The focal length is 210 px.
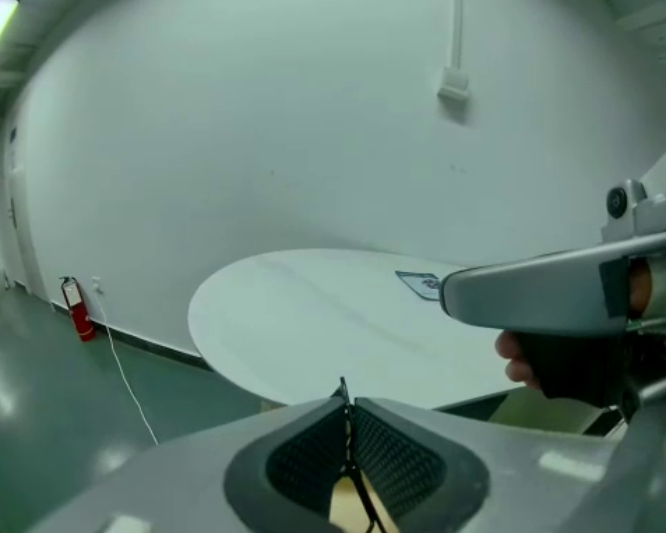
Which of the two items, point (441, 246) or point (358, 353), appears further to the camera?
point (441, 246)

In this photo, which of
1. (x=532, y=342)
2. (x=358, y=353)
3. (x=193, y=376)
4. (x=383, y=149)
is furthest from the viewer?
(x=193, y=376)

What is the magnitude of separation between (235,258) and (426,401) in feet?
2.482

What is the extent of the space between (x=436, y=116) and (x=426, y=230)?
359mm

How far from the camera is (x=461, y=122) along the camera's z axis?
52.9 cm

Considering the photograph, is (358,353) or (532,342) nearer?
(532,342)

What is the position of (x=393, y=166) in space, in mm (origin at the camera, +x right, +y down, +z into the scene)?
(176, -305, 601)

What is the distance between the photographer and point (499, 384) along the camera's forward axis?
0.177 metres

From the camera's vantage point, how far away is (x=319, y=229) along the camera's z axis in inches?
26.94

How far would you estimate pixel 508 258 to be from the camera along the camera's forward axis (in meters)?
0.631

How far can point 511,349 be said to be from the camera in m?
0.085

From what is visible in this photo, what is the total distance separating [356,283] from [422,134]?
0.510 meters

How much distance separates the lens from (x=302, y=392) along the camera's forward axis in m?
0.163

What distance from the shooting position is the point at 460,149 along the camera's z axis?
1.827 ft

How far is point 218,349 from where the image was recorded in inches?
7.89

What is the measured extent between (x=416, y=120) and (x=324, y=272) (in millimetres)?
534

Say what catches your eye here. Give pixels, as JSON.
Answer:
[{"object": "red fire extinguisher", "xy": [73, 304]}]

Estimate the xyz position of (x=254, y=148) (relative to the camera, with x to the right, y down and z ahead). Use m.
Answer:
(-0.250, -0.381, 0.626)
